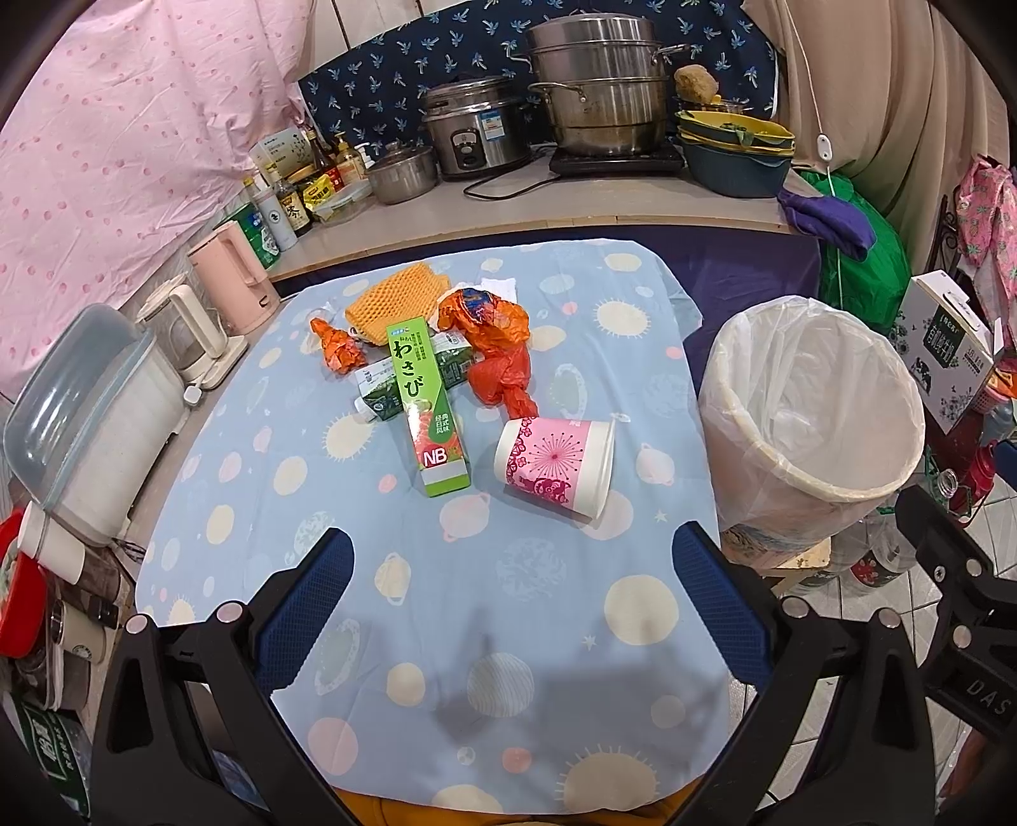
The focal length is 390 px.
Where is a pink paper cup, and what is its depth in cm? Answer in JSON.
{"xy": [555, 462], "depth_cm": 27.8}
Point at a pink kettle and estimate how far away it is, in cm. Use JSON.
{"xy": [232, 279], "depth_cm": 64.7}
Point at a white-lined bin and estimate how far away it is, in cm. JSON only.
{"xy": [813, 413], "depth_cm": 41.8}
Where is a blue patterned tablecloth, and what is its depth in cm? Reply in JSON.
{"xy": [444, 603], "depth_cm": 26.7}
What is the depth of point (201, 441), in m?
0.465
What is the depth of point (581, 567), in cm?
26.8
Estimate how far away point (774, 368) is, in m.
0.401
